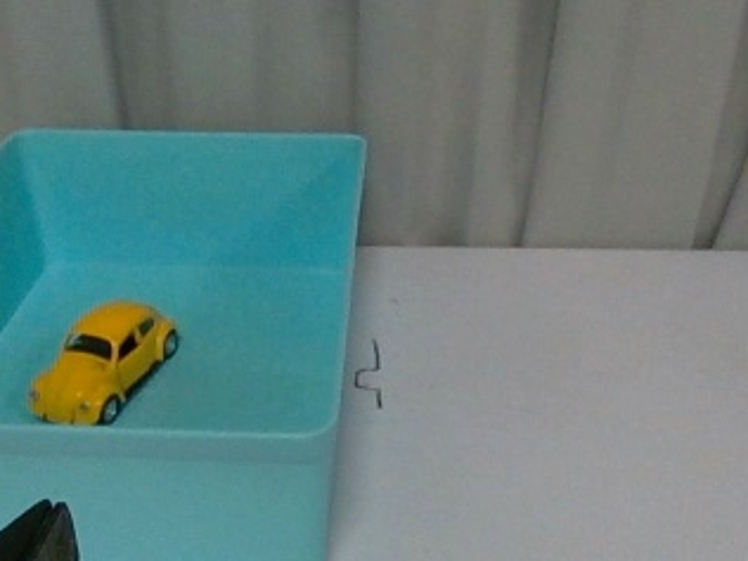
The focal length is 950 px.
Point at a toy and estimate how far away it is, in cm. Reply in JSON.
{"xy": [121, 342], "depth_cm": 51.2}
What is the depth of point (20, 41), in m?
0.568
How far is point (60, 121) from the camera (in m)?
0.598
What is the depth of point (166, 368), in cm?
56.6
